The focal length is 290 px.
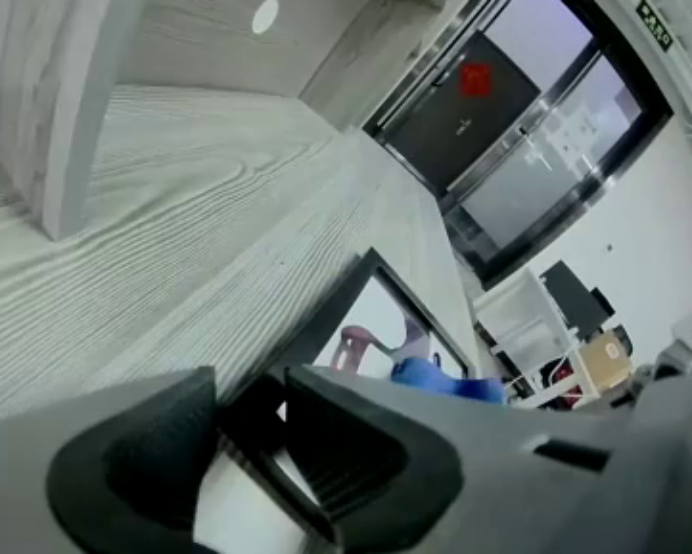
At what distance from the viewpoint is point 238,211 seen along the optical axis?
176mm

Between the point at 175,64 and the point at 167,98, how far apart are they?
0.045 meters

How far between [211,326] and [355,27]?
64.3 centimetres

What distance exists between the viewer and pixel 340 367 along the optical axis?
0.151 metres

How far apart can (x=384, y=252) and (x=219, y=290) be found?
0.216 m

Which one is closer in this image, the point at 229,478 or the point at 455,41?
the point at 229,478

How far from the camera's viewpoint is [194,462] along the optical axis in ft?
0.263

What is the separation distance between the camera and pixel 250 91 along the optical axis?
0.375 m

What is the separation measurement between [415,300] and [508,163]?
8.917 feet

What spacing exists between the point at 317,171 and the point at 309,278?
0.190 metres

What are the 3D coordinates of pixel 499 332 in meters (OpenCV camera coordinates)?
(1.511, 0.557, 2.894)

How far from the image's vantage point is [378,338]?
19.4 centimetres

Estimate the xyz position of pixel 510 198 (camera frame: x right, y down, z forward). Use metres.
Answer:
(1.506, -0.648, 2.543)

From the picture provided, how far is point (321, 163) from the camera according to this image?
358 mm

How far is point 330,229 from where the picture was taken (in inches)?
10.19

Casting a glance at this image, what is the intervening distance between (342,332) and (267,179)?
0.479 feet

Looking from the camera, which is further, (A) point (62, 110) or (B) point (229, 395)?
(B) point (229, 395)

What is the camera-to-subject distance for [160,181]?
13.7 cm

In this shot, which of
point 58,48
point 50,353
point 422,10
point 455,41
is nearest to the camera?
point 58,48

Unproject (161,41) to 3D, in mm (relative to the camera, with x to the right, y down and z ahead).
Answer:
(-146, -206, 164)

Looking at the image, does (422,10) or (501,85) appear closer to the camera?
(422,10)

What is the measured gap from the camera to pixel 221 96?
285 millimetres

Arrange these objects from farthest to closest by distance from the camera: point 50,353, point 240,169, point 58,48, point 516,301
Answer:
point 516,301 > point 240,169 > point 50,353 > point 58,48
